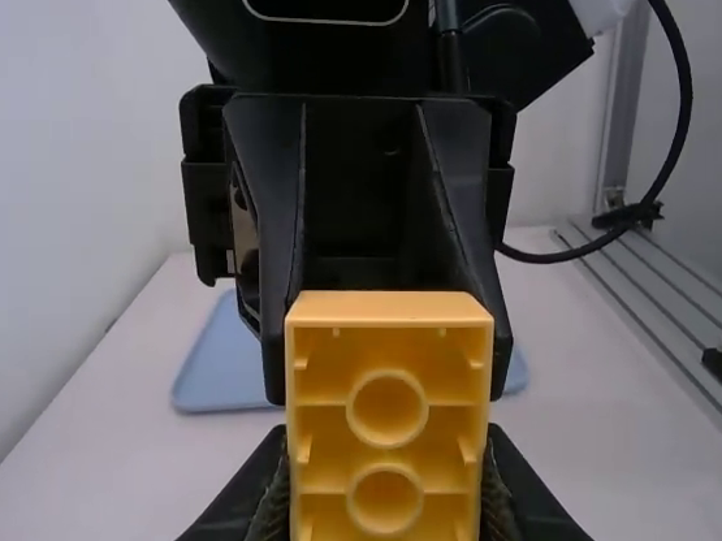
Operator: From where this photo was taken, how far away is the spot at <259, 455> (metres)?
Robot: 0.079 m
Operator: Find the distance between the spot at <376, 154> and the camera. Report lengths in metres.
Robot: 0.146 m
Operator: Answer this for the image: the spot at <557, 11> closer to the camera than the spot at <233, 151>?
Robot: no
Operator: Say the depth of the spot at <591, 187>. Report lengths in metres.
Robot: 0.877 m
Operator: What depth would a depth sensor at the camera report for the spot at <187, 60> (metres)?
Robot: 0.791 m
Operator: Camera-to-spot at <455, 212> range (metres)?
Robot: 0.108 m
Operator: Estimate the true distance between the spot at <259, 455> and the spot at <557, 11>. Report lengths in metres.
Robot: 0.208 m
